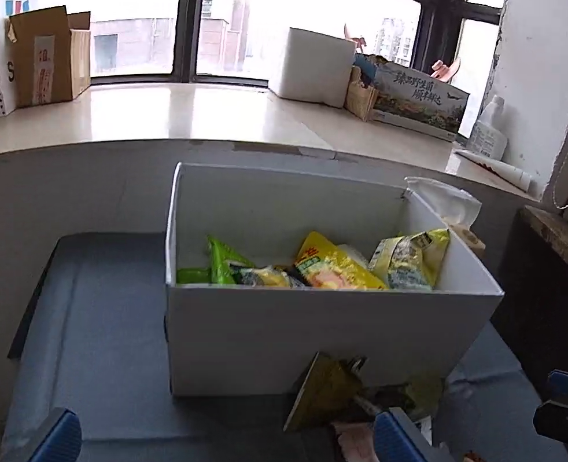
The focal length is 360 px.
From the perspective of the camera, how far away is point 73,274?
1.179 feet

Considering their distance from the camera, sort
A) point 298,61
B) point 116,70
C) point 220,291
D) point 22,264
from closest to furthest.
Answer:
1. point 220,291
2. point 22,264
3. point 298,61
4. point 116,70

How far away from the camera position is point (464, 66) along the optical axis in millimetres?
912

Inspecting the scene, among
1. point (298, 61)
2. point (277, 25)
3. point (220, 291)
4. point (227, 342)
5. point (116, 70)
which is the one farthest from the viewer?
point (277, 25)

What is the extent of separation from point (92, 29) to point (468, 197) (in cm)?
93.4

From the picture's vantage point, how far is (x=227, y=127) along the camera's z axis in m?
0.50

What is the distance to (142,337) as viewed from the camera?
0.30 m

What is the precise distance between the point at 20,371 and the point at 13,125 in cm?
43.3

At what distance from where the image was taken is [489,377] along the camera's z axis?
0.35 m

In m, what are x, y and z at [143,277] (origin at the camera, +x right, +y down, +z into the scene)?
(-0.159, 0.050, 0.380)

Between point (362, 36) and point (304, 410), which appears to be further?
point (362, 36)

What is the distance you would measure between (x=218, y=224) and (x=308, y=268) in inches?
4.48

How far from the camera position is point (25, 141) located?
0.38m

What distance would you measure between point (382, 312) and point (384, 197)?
0.23 metres

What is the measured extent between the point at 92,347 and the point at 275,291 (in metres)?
0.19

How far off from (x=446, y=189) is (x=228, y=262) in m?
0.32

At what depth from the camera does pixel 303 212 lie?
0.43 meters

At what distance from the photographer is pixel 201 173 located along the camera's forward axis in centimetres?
37.8

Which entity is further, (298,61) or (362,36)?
(362,36)

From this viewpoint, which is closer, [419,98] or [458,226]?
[458,226]

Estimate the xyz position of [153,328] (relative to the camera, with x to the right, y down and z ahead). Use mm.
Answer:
(-126, 92, 318)

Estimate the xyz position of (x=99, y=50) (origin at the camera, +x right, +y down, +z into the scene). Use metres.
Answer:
(-0.456, -0.517, 0.778)

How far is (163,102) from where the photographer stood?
2.002ft
